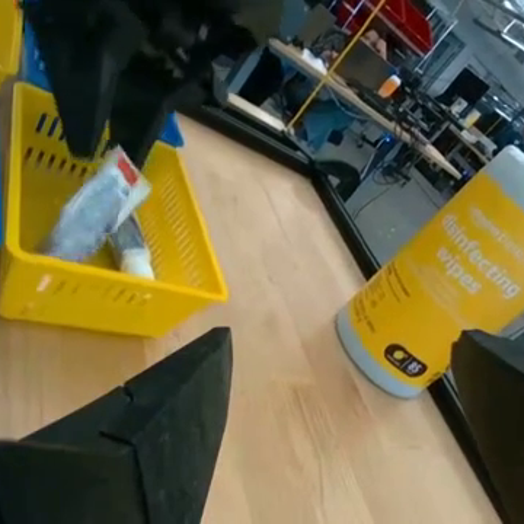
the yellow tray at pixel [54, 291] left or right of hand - Left.
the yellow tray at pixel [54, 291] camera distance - 217 millimeters.
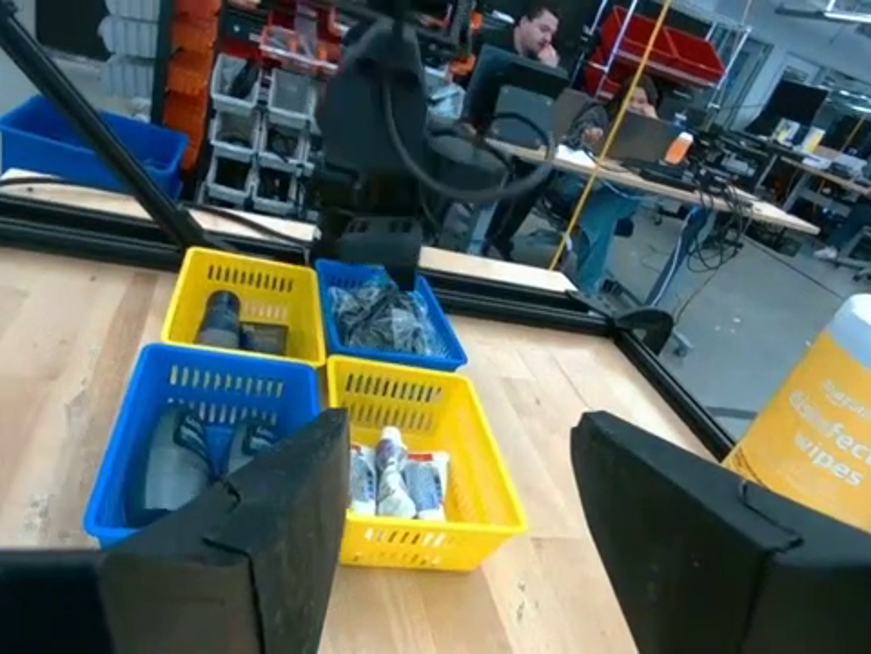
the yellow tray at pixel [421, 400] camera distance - 452 millimeters.
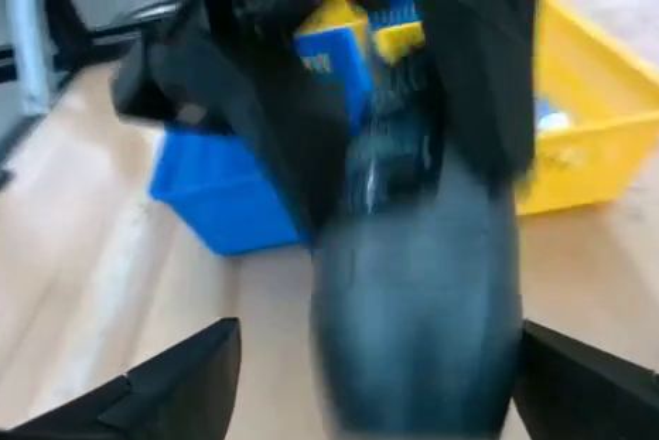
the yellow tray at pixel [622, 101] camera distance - 217 millimeters.
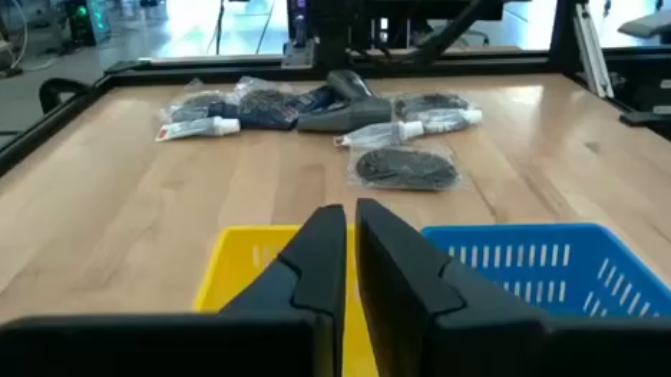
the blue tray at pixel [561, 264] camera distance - 278 millimeters.
